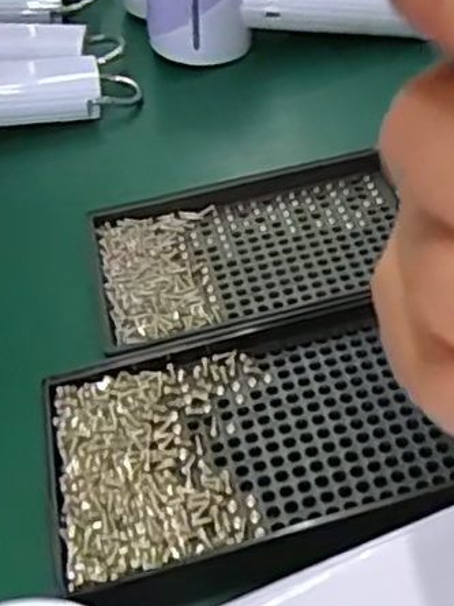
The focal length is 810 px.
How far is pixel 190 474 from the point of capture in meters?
0.274

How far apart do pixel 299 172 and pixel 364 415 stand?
0.140m

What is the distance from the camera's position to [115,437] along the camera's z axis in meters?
0.286

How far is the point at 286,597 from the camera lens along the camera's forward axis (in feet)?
0.710

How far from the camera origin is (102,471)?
27.7 cm

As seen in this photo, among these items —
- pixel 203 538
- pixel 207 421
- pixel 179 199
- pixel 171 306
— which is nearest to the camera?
pixel 203 538

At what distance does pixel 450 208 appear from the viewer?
120mm

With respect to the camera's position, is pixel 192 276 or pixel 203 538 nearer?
pixel 203 538

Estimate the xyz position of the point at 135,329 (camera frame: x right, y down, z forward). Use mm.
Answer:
(-35, 10, 319)

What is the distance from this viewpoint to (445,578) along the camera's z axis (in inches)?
8.67

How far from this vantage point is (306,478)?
26.7cm

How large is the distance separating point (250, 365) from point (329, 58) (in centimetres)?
25.5

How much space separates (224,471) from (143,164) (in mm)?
250

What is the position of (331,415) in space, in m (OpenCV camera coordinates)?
(0.037, 0.040, 0.284)

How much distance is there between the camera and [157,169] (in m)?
0.480

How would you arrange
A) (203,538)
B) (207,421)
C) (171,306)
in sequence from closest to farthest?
(203,538)
(207,421)
(171,306)

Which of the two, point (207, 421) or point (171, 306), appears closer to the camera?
point (207, 421)

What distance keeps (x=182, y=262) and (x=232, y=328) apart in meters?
0.054

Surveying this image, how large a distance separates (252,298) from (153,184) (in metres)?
0.173

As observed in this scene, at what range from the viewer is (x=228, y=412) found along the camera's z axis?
0.958 feet

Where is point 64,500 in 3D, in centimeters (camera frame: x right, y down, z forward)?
(-5.3, 6.5, 27.1)

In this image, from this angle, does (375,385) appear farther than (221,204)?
No

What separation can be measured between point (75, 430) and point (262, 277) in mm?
101
